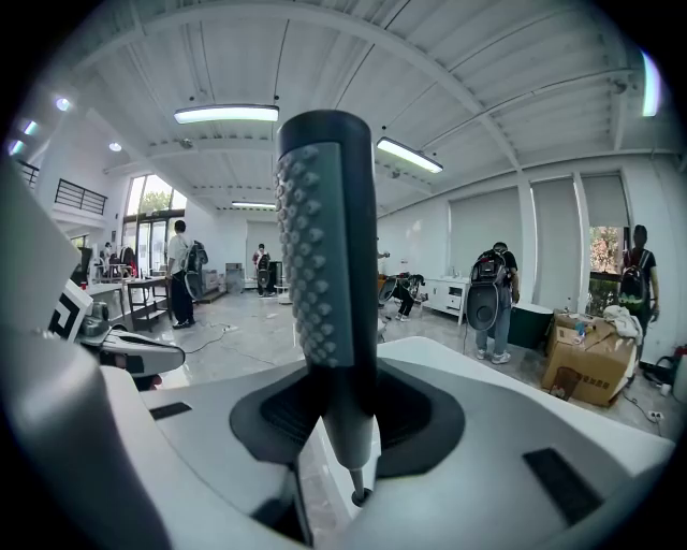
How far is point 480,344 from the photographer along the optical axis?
1.797m

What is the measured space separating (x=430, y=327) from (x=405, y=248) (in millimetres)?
2972

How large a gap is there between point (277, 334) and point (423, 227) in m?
4.681

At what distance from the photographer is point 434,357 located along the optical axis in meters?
0.846

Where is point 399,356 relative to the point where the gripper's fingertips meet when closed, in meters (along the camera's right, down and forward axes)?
(0.323, 0.436, 0.799)

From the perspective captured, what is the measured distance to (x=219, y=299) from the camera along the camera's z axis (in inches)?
165.90

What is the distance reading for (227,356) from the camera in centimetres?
162.0

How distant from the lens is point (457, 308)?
3010mm

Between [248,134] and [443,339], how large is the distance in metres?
4.841

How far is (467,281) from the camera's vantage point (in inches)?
115.24

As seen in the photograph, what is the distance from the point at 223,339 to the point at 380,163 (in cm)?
444.1

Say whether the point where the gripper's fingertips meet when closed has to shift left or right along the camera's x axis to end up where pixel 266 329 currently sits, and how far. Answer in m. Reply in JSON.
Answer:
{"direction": "left", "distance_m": 1.378}

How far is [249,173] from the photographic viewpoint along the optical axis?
3.401 metres

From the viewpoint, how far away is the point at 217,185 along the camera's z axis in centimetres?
367.4

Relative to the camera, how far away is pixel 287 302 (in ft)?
14.427

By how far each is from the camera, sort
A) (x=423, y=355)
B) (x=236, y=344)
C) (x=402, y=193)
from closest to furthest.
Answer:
(x=423, y=355), (x=236, y=344), (x=402, y=193)

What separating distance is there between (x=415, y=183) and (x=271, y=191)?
164.75 inches

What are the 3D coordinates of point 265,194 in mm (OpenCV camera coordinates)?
(-2533, -2483, 4479)

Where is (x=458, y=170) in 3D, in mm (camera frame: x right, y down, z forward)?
(2558, -2408, 2951)

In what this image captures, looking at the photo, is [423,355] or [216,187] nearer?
[423,355]

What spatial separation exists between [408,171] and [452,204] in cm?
156.6

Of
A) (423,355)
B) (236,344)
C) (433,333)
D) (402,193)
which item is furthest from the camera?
(402,193)

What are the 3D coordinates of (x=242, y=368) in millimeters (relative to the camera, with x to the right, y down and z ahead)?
(-1142, 1019, 1453)

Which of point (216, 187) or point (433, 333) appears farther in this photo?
point (216, 187)

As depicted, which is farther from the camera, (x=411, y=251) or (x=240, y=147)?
(x=411, y=251)

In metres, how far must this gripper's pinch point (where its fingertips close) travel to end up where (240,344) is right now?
2.550

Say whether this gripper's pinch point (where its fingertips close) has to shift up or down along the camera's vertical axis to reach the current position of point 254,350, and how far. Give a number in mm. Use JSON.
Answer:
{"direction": "down", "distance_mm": 939}
